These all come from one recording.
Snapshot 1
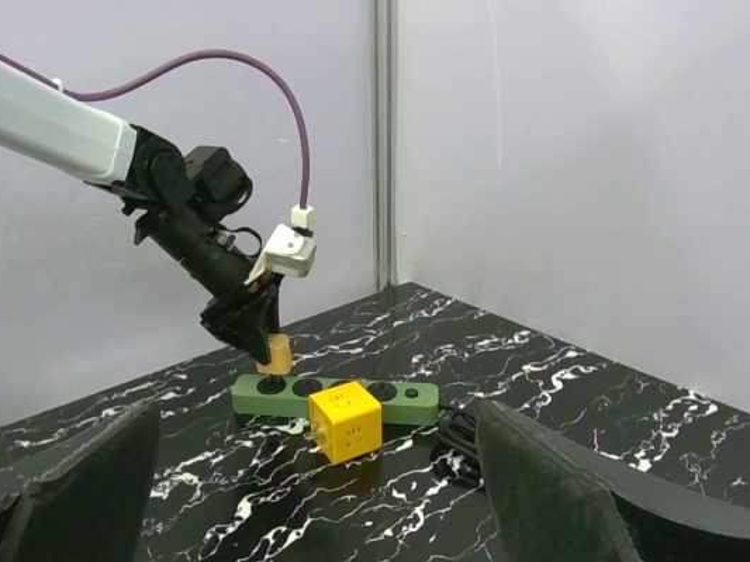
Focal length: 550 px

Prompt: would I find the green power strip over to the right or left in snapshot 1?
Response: Left.

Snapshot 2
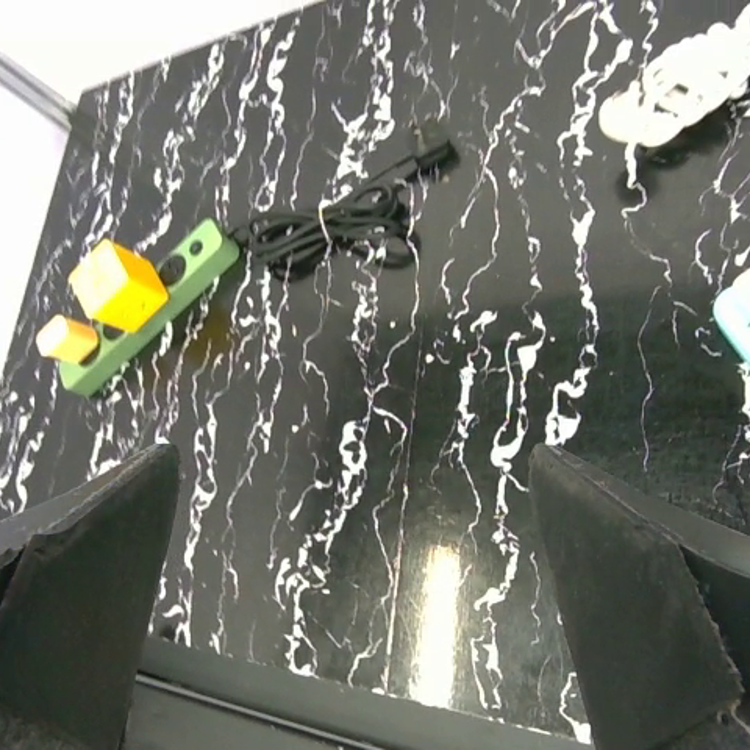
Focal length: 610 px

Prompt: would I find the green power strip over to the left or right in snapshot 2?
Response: Left.

